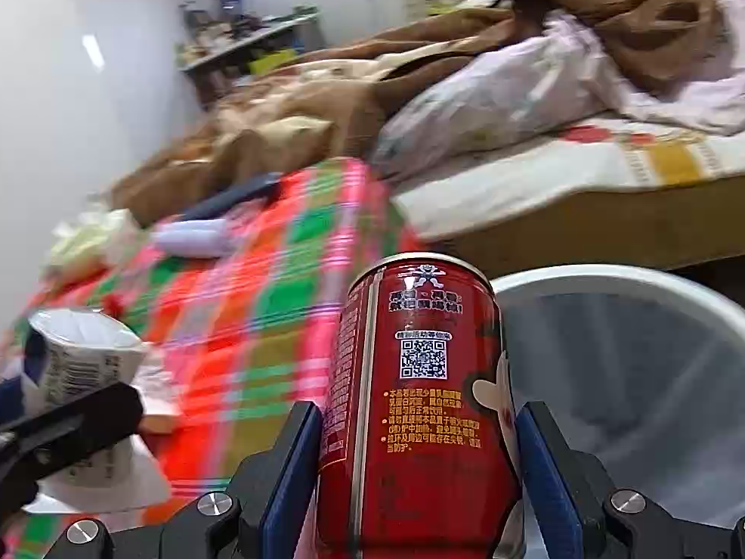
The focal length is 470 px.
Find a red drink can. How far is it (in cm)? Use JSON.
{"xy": [422, 417], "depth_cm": 9.7}
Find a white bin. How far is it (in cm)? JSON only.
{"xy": [690, 372], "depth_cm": 24.7}
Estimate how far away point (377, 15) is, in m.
2.298
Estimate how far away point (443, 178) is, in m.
0.687
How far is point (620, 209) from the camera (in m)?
0.589
